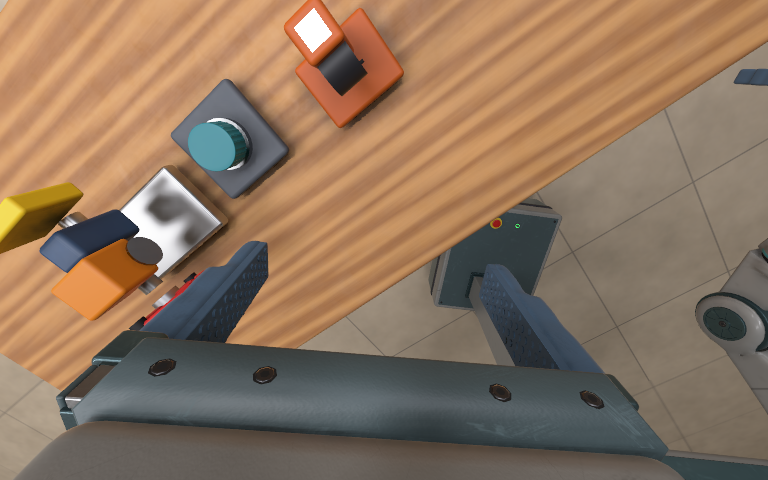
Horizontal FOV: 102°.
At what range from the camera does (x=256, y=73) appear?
605 mm

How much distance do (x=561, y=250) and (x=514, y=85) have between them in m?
1.264

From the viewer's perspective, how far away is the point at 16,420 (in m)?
2.193

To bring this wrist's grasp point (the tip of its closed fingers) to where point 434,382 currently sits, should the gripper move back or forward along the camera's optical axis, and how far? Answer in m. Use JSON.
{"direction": "back", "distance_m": 0.094}

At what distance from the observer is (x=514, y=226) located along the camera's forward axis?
51.13 inches

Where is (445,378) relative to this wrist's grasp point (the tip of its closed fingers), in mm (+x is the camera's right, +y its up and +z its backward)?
(17, -15, 93)

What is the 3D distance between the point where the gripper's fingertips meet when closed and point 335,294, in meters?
0.662

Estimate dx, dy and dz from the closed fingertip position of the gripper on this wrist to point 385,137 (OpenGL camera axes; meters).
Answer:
(0.007, 0.227, -0.486)

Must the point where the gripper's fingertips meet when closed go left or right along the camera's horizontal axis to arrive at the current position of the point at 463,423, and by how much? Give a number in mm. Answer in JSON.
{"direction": "right", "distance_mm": 19}

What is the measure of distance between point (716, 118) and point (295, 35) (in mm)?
1848

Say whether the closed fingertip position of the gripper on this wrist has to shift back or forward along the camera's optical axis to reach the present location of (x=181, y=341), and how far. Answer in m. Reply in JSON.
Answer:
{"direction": "back", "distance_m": 0.091}

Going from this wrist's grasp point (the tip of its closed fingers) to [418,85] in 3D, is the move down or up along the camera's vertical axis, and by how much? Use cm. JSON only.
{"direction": "up", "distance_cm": 31.5}

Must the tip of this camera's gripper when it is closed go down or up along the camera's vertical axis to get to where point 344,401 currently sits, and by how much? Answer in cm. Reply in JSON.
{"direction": "down", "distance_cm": 1.6}

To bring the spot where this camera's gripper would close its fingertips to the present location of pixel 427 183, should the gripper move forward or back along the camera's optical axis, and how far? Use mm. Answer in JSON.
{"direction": "forward", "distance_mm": 523}

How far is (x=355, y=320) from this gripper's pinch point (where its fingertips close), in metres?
1.722

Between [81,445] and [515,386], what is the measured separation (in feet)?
0.260

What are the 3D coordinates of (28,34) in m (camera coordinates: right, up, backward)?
(-0.659, 0.381, -0.584)

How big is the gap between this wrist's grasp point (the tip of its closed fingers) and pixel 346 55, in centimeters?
37.1

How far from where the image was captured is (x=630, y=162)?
1.444 metres

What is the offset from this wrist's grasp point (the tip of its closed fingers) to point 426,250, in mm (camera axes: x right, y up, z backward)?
(105, -10, -587)
